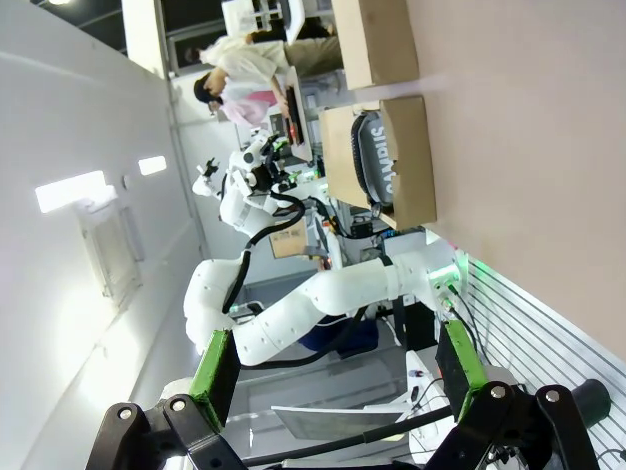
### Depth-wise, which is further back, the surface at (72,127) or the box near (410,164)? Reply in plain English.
The surface at (72,127) is more distant.

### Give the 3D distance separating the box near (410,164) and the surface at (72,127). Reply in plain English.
Straight line: 2.82 m.

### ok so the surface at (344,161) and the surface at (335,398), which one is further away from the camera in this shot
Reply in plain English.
The surface at (335,398) sits farther back.

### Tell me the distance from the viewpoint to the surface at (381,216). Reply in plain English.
It's roughly 0.76 m from the lens.

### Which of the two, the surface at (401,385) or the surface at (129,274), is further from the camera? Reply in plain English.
The surface at (401,385) is deeper.

